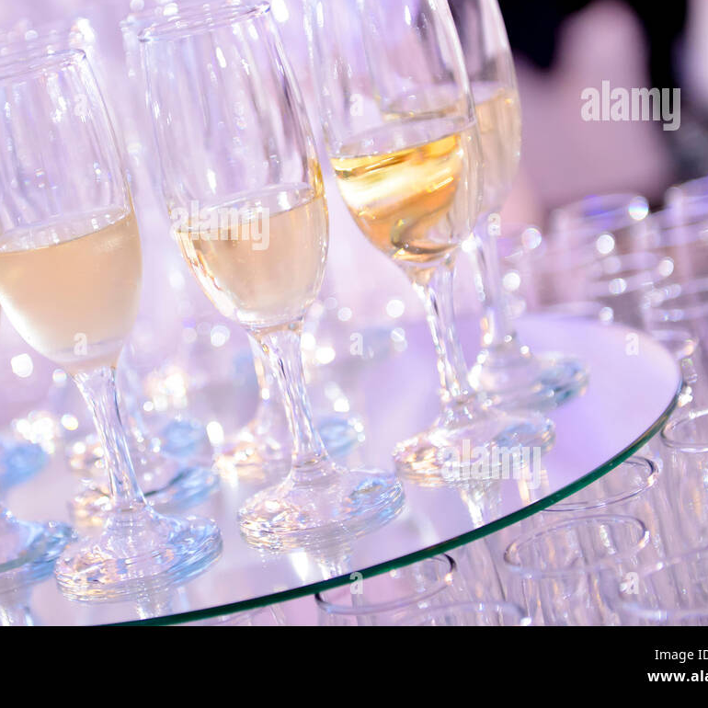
The wine glass at [256, 238] vs the glass foot at [320, 508]: which is larger in real life?
a. the wine glass
b. the glass foot
a
Please, the length of the champagne flute at [71, 289]?
a. 0.196 meters
b. 0.386 meters
c. 0.050 meters
d. 0.099 meters
a
